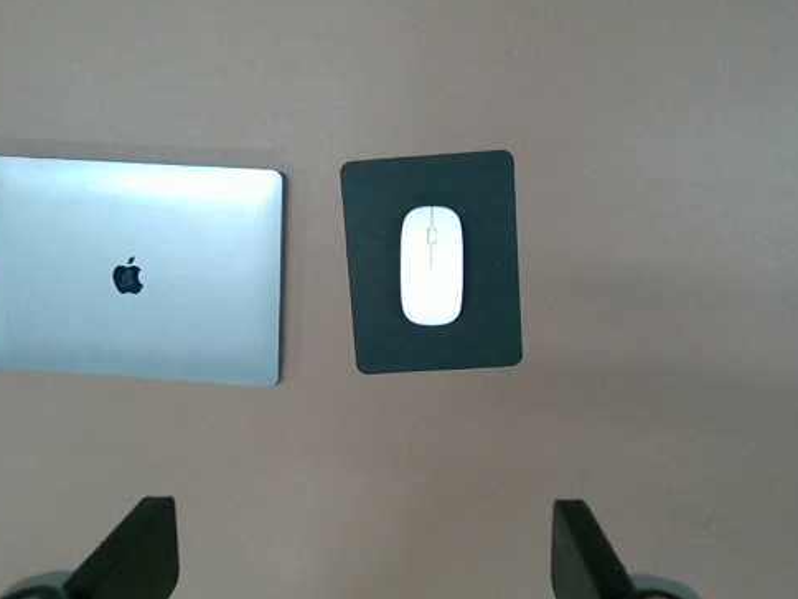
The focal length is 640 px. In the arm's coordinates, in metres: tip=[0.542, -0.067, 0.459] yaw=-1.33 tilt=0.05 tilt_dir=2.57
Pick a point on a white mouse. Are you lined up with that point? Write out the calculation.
White mouse: at (429, 246)
Spot straight below the gripper: (410, 299)
Gap right in the picture ≈ 0.018 m
Gap up in the picture ≈ 0.050 m
Picture right, in the arm's axes = (cos(yaw), sin(yaw)) = (cos(-1.33), sin(-1.33)) = (0.238, -0.971)
Picture up, in the arm's axes = (-sin(yaw), cos(yaw)) = (0.971, 0.238)
Move = gap right × picture right + gap up × picture up = 0.018 × (0.238, -0.971) + 0.050 × (0.971, 0.238) = (0.053, -0.006) m
New position = tip + move = (0.542, -0.067) + (0.053, -0.006) = (0.595, -0.073) m
Distance to move = √(0.053² + (-0.006)²) = 0.053 m
Lined up (within 0.02 m)? 0.053 ≥ 0.02, so no
